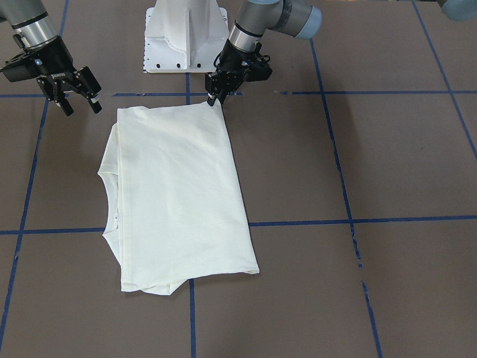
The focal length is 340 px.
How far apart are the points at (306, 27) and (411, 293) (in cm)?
66.2
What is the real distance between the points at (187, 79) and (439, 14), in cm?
92.7
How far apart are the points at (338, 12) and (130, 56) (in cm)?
72.3
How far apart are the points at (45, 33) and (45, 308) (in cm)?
57.5
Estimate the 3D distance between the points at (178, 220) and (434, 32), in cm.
106.5
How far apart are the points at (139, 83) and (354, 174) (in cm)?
65.9
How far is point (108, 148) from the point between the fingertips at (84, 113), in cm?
11.5
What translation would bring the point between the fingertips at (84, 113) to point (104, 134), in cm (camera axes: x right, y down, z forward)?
1.1, 3.6, 11.0
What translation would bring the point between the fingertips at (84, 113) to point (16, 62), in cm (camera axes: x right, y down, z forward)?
-7.3, -6.6, -15.7
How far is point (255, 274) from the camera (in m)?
0.79
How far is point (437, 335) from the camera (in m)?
0.75
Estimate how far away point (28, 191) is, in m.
0.85
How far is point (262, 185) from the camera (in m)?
0.89
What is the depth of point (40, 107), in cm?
96.1
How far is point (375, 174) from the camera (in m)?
0.92
